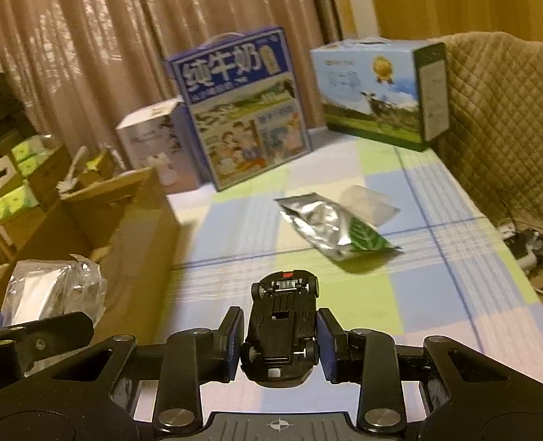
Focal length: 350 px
| nearer the camera, the surface at x=279, y=343 or the surface at x=480, y=285 | surface at x=279, y=343 |
| the surface at x=424, y=185 minus the surface at x=1, y=366 depth (centimetres) | 45 |
| the surface at x=1, y=366 → the surface at x=480, y=285 length (centimetres) | 43 |
| farther of the surface at x=532, y=129 and the surface at x=281, y=381 | surface at x=532, y=129 |
| the surface at x=237, y=158 distance from lens (centimetres) | 69 |
| spatial distance the surface at x=424, y=185 to the surface at x=237, y=158 (centimetres) | 36 |
| distance from the surface at x=281, y=381 to the surface at x=532, y=129 (centimetres) | 96 |
